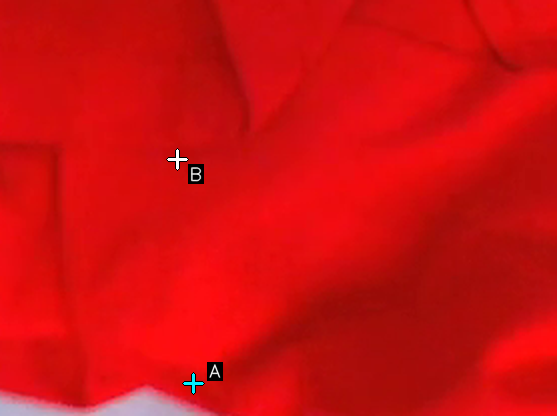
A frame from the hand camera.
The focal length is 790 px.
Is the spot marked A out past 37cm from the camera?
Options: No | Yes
No
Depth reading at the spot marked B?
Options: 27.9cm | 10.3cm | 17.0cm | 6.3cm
17.0cm
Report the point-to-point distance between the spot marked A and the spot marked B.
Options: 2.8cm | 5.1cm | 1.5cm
5.1cm
